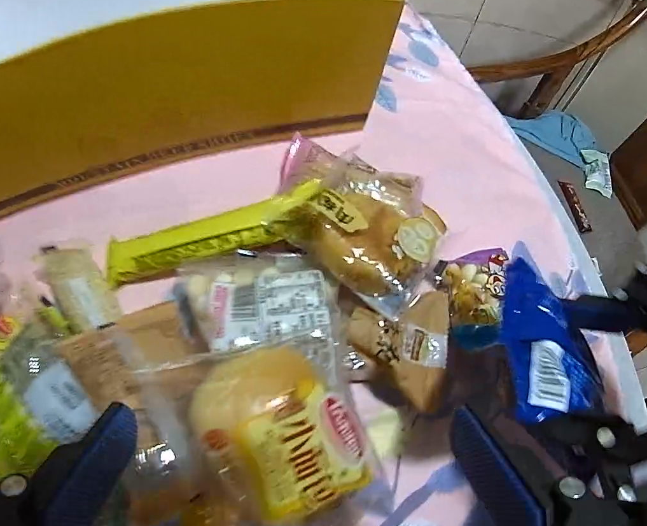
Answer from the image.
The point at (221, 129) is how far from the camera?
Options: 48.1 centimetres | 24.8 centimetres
24.8 centimetres
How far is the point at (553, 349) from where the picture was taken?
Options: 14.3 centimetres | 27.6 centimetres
14.3 centimetres
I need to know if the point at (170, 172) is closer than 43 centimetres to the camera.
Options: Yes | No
Yes
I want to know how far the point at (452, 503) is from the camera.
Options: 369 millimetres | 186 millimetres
186 millimetres
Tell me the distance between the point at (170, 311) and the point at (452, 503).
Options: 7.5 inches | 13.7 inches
7.5 inches
